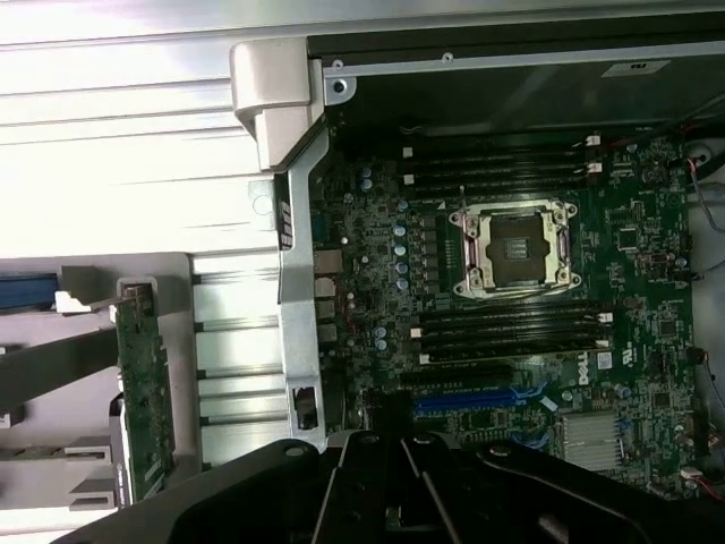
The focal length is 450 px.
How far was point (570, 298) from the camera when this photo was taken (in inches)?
13.94

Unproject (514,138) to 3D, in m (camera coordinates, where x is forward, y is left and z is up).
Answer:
(0.347, -0.120, 0.109)

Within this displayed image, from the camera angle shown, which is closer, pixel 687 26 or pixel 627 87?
pixel 687 26

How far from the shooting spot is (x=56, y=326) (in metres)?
0.36

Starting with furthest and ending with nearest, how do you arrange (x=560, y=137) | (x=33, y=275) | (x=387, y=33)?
(x=560, y=137)
(x=33, y=275)
(x=387, y=33)

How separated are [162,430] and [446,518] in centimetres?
31.5

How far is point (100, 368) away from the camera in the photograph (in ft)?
1.12

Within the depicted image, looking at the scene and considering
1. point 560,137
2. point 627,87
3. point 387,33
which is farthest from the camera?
point 560,137

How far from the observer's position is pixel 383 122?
303 mm

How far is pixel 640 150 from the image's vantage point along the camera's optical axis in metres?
0.35

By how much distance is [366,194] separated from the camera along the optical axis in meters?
0.35

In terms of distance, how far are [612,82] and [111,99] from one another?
1.204ft

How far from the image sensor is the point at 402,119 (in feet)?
0.99

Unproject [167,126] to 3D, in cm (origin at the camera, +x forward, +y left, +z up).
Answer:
(36.2, 15.9, 12.4)

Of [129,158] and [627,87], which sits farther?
[129,158]

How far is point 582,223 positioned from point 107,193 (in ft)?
1.27

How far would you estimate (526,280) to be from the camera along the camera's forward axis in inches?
13.80

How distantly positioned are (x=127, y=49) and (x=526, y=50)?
319mm

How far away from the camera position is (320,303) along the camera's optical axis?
333mm

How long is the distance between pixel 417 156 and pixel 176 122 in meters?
0.20

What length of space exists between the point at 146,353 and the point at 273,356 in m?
0.10

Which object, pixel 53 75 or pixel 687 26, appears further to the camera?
pixel 53 75

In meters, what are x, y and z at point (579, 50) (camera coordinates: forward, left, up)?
(0.203, -0.100, 0.105)
